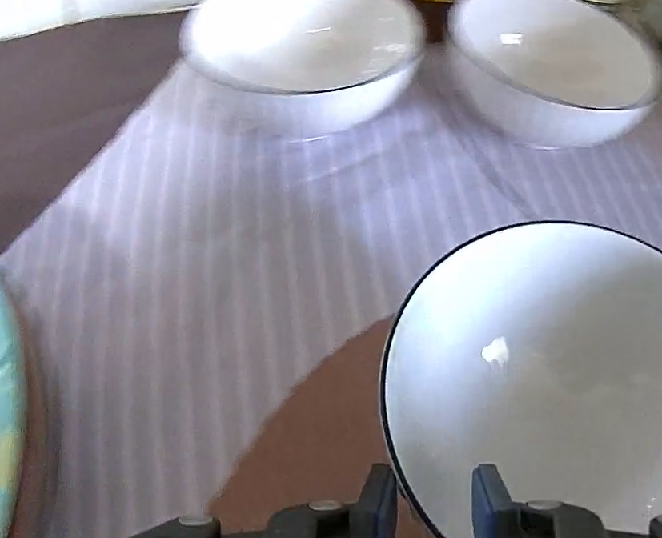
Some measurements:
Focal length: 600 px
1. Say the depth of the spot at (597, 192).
The spot at (597, 192) sits about 0.301 meters away.
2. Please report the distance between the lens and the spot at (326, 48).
0.315 meters.
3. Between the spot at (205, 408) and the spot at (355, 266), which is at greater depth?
The spot at (355, 266) is the farther one.
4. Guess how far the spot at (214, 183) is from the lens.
I'd say 0.295 meters.
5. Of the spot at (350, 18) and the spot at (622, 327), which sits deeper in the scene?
It's the spot at (350, 18).
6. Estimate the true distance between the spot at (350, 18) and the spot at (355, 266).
About 0.143 meters.
